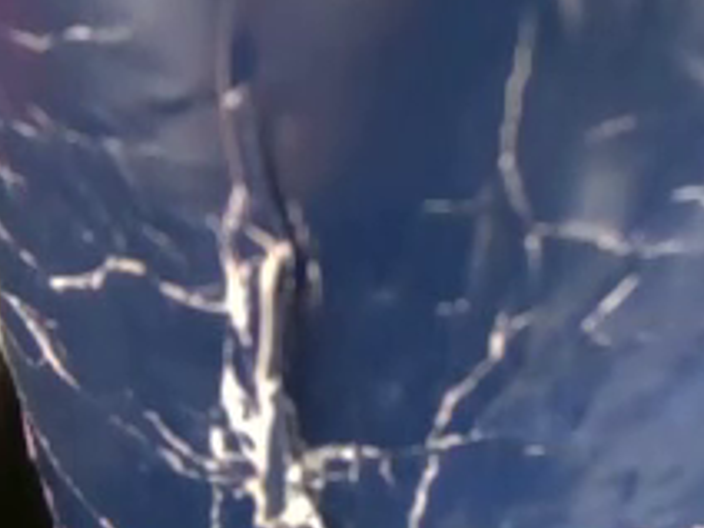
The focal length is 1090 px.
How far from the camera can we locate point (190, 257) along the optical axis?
0.156 ft

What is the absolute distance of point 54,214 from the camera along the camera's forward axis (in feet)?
0.159

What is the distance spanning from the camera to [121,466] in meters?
0.057

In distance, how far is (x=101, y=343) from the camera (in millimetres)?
53

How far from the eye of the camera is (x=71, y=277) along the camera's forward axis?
1.99 inches

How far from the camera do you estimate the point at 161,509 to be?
5.8 cm

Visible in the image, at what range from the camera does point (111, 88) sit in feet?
0.141
